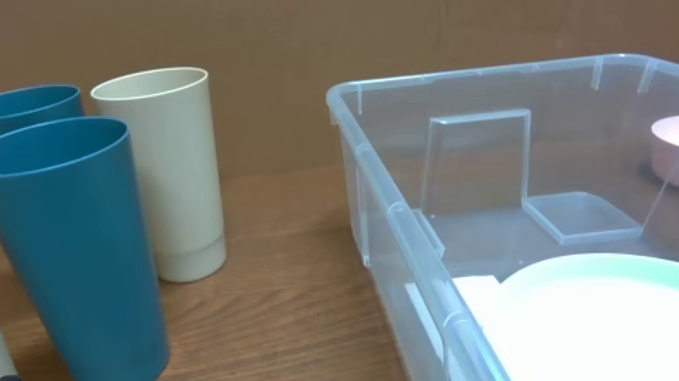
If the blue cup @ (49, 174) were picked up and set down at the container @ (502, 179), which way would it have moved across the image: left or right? Right.
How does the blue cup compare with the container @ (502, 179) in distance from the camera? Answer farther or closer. Closer.
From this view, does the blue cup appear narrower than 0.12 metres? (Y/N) Y.
